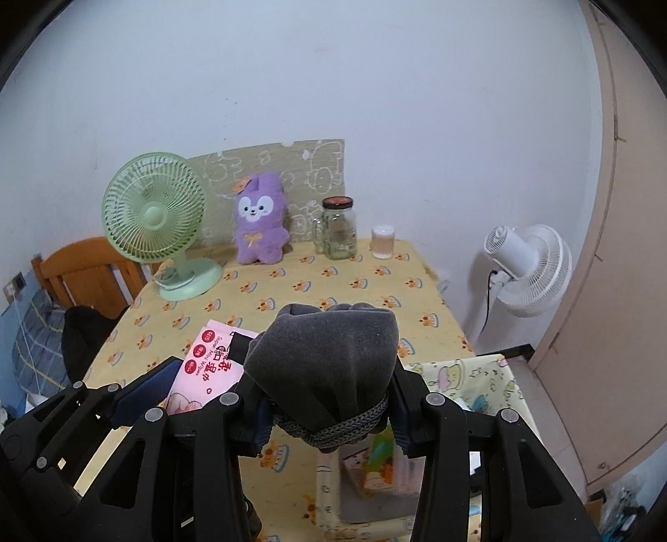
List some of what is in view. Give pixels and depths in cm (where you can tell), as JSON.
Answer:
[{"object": "braided cord", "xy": [346, 423]}, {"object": "fabric storage bin", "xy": [492, 375], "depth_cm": 23.1}, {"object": "white fan", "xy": [525, 267], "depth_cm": 55.2}, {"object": "grey velvet drawstring pouch", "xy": [325, 359], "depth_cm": 7.7}]

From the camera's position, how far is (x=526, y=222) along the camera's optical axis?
68.5cm

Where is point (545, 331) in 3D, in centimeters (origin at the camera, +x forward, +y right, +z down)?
(95.6, 109.4, 23.5)

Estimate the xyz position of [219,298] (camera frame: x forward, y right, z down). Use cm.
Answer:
(50.3, -23.5, 2.7)

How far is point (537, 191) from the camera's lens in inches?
24.46

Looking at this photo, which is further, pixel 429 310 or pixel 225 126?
pixel 225 126

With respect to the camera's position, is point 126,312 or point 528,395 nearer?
point 126,312

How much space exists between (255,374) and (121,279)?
38.60 inches

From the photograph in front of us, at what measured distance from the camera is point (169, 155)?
33.6cm

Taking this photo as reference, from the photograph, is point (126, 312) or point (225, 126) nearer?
point (126, 312)

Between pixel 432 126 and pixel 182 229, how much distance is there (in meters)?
0.64

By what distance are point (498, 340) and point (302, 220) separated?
1.03 m

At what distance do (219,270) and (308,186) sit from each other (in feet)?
1.01

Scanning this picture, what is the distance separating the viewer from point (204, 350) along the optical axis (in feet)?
0.42

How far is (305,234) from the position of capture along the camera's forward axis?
69.8cm

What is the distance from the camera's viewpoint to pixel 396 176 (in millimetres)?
617

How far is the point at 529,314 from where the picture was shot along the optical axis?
1.816 feet

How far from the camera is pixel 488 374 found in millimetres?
237
